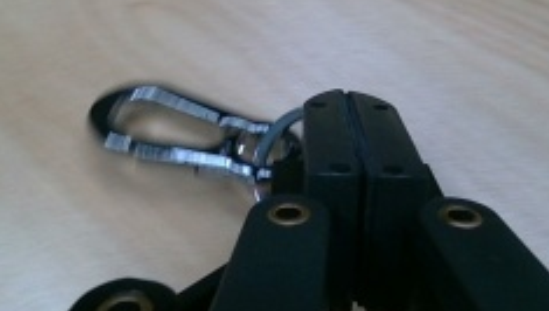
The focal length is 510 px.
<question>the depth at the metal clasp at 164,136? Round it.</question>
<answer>12 cm</answer>
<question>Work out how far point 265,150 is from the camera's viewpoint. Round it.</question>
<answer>9 cm</answer>
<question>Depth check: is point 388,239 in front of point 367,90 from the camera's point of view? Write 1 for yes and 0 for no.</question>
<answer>1</answer>
